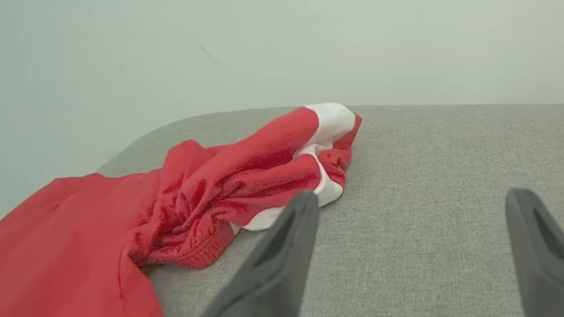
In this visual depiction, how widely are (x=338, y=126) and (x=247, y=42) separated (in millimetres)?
361

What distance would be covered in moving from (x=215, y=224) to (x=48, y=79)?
23.43 inches

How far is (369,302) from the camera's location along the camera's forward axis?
0.242 metres

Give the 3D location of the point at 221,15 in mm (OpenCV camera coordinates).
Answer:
(-75, -191, 672)

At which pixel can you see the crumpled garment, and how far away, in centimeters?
(86, 276), 28.4 centimeters

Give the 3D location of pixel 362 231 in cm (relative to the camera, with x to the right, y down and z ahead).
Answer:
(5.0, 4.7, 29.0)

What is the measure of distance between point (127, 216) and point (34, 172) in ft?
2.109

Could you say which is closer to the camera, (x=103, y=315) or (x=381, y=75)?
(x=103, y=315)

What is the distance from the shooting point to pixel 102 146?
2.692ft

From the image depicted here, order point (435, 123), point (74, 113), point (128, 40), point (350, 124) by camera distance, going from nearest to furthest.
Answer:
point (350, 124)
point (435, 123)
point (128, 40)
point (74, 113)

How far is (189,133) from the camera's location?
1.716 feet

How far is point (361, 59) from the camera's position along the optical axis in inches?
25.35

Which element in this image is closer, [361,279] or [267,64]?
[361,279]

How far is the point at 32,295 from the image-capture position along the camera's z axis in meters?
0.285

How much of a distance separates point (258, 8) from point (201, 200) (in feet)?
1.393

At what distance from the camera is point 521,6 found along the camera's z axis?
1.815 ft

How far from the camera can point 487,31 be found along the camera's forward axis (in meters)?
0.579

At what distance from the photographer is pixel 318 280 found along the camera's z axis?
0.867 ft
